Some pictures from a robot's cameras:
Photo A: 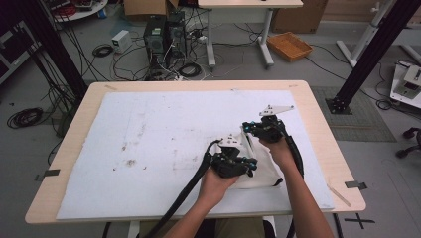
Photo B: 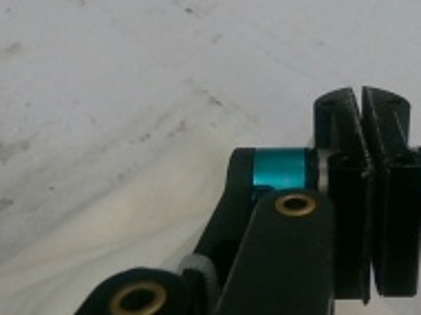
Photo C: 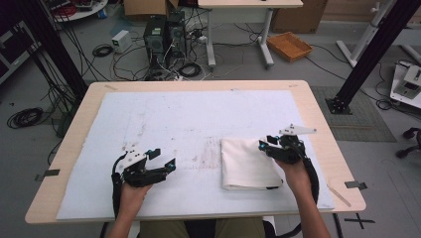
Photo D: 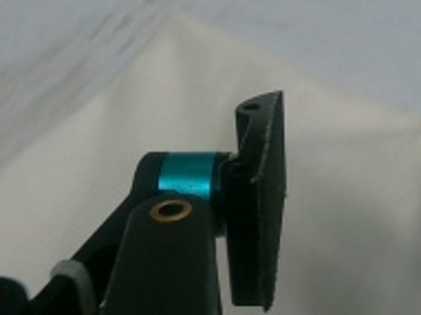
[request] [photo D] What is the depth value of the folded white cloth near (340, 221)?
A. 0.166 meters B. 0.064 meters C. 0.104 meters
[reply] A.
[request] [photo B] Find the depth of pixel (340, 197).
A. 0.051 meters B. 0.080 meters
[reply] B.
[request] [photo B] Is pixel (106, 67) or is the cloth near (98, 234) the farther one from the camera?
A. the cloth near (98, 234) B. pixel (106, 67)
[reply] B.
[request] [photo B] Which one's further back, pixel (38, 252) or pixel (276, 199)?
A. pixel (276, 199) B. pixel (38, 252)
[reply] B.
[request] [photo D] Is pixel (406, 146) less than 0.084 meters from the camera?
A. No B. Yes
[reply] A.
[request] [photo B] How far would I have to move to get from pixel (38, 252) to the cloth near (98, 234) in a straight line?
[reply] 0.024 meters.
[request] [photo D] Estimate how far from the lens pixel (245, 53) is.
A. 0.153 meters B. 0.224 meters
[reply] B.
